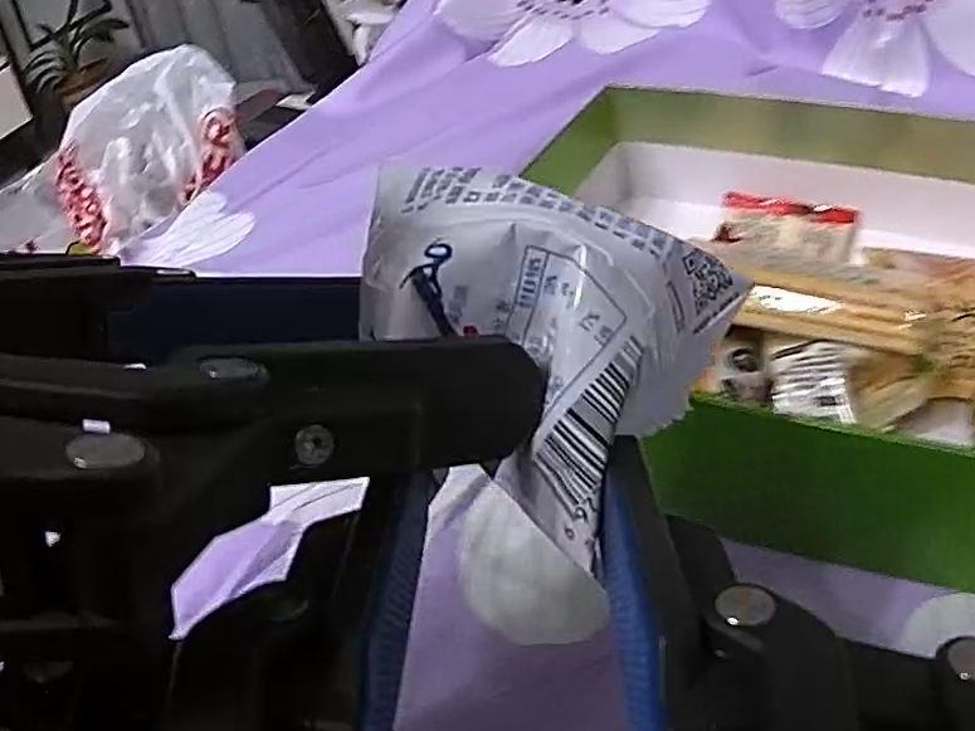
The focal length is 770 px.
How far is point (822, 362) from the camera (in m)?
0.23
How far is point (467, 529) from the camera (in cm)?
27.4
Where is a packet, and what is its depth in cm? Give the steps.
Pixel: (622, 311)
Edges: (364, 262), (668, 422)
Size in pixels = √((668 − 364)² + (422 − 262)²) = 344 px
Physical size ≈ 5.6 cm
Distance = focal length × physical size ÷ size in pixels = 770 × 5.6 ÷ 344 = 12.5 cm
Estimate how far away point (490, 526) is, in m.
0.27
